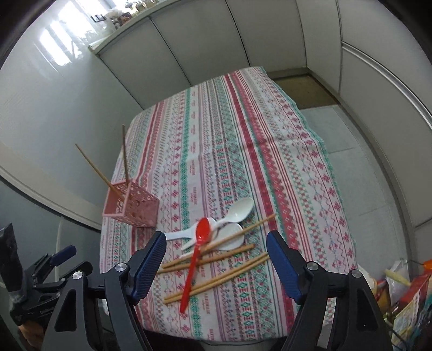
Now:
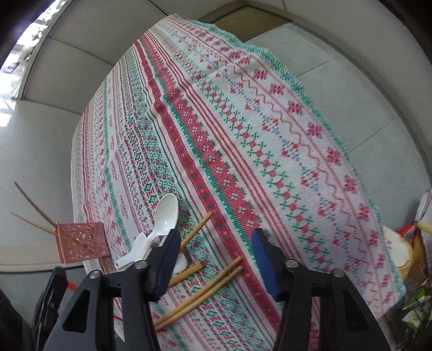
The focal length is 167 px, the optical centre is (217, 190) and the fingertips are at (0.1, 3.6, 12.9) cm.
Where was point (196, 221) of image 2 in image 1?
[257, 219]
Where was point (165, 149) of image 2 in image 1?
[248, 172]
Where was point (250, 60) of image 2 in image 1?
[312, 143]
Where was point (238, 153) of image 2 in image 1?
[292, 191]
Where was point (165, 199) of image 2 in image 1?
[242, 200]
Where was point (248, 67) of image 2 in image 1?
[310, 147]
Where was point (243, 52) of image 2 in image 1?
[308, 135]
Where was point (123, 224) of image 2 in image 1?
[187, 207]
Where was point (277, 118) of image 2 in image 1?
[316, 180]
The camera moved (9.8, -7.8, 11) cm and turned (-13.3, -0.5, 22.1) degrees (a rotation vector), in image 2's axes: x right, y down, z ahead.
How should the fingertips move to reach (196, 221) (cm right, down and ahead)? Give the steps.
In image 1: (257, 219)
Lens distortion: small
With the camera's turn undone = (257, 219) rotated by (13.3, 0.5, -22.1) degrees = (259, 163)
Parallax in x = 259 - 196 = 63 px
Pixels from centre = 259 - 217 = 42 px
Depth = (focal length × move right - pixels from centre × move ahead) / parallax = (167 × 9.8 - 42 × 11) / 63 = (1636.6 - 462) / 63 = 1174.6 / 63 = 18.6 cm
Right of the camera = (x - centre x) × depth / focal length = (196 - 217) × 18.6 / 167 = -2.3 cm
Down from the camera = (y - centre y) × depth / focal length = (221 - 190) × 18.6 / 167 = 3.5 cm
Offset = (right, down, depth) - fingertips = (-2.3, 3.5, 18.6) - (0.1, 3.6, 12.9) = (-2.4, -0.1, 5.7) cm
Would the fingertips close on that exact spot? no
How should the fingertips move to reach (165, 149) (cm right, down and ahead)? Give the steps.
In image 1: (248, 172)
Lens distortion: small
With the camera's turn undone = (248, 172) rotated by (13.3, 0.5, -22.1) degrees = (234, 120)
Parallax in x = 234 - 165 = 69 px
Pixels from centre = 234 - 217 = 17 px
Depth = (focal length × move right - pixels from centre × move ahead) / parallax = (167 × 9.8 - 17 × 11) / 69 = (1636.6 - 187) / 69 = 1449.6 / 69 = 21.0 cm
Right of the camera ≈ -6.9 cm
Down from the camera ≈ -5.4 cm
Offset = (right, down, depth) - fingertips = (-6.9, -5.4, 21.0) - (0.1, 3.6, 12.9) = (-7.0, -9.0, 8.1) cm
Would the fingertips close on that exact spot? no
